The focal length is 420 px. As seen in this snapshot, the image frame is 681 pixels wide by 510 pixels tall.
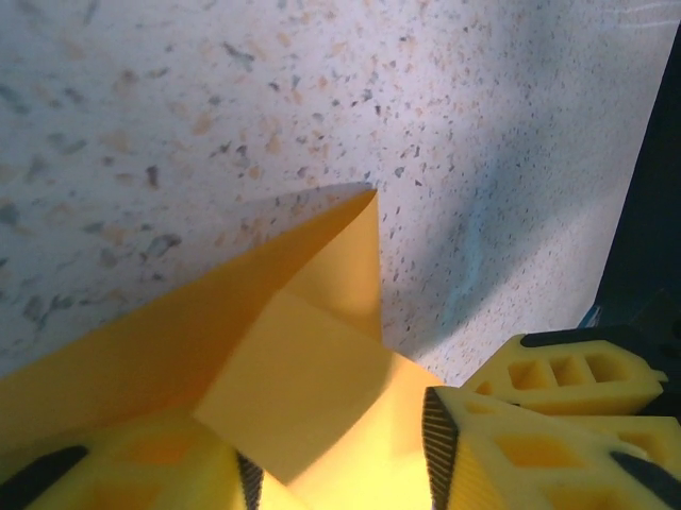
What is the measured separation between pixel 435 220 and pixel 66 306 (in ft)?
0.371

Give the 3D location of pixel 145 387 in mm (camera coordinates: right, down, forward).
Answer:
(-35, 24, 74)

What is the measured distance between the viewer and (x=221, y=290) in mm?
84

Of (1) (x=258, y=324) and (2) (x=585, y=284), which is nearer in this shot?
(1) (x=258, y=324)

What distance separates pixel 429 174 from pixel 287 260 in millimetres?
62

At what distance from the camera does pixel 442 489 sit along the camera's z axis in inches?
3.05

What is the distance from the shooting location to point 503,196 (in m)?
0.188

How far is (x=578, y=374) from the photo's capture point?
126mm

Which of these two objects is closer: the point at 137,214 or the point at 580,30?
the point at 137,214

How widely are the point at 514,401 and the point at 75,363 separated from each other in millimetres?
113

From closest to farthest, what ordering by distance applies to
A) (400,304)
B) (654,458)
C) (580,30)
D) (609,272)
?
(654,458) < (400,304) < (580,30) < (609,272)

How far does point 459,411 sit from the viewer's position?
0.075 metres

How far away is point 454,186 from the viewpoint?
149 mm

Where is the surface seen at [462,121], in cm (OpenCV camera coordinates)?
(4.1, -4.5, 13.9)

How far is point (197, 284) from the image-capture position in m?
0.079

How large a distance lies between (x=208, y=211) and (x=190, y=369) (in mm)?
31

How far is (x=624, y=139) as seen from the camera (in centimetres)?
37.5
